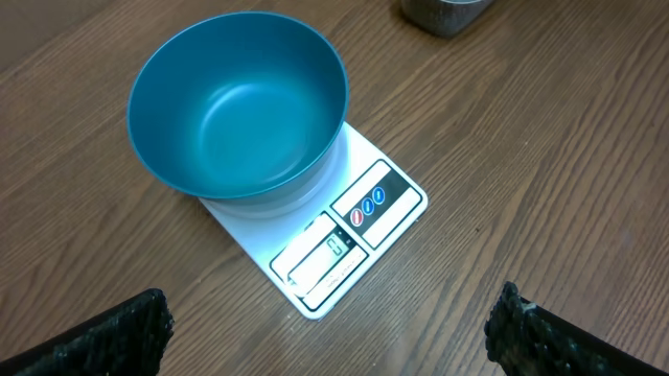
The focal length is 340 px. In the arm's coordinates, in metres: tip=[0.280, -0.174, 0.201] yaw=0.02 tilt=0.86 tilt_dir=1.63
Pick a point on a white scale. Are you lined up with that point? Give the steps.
White scale: at (315, 234)
Spot straight below the gripper: (344, 326)
Offset right in the image ≈ -0.026 m
Offset up in the image ≈ 0.074 m
Image right, in the arm's axes = (cos(yaw), sin(yaw)) = (cos(0.02), sin(0.02)) = (1.000, 0.020)
Image up, in the arm's axes = (-sin(yaw), cos(yaw)) = (-0.020, 1.000)
Move = offset right × image right + offset up × image up = -0.026 × (1.000, 0.020) + 0.074 × (-0.020, 1.000) = (-0.027, 0.073) m
New position = tip + move = (0.280, -0.174) + (-0.027, 0.073) = (0.253, -0.101) m
Length of the move = √((-0.027)² + 0.073²) = 0.078 m
Lined up (within 0.02 m)? 0.078 ≥ 0.02, so no
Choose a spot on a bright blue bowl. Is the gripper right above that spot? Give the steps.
Bright blue bowl: at (237, 104)
Spot straight below the gripper: (344, 326)
Offset right in the image ≈ -0.101 m
Offset up in the image ≈ 0.195 m
Image right, in the arm's axes = (cos(yaw), sin(yaw)) = (cos(0.02), sin(0.02)) = (1.000, 0.020)
Image up, in the arm's axes = (-sin(yaw), cos(yaw)) = (-0.020, 1.000)
Move = offset right × image right + offset up × image up = -0.101 × (1.000, 0.020) + 0.195 × (-0.020, 1.000) = (-0.105, 0.193) m
New position = tip + move = (0.280, -0.174) + (-0.105, 0.193) = (0.175, 0.019) m
Length of the move = √((-0.105)² + 0.193²) = 0.220 m
Lined up (within 0.02 m)? 0.220 ≥ 0.02, so no
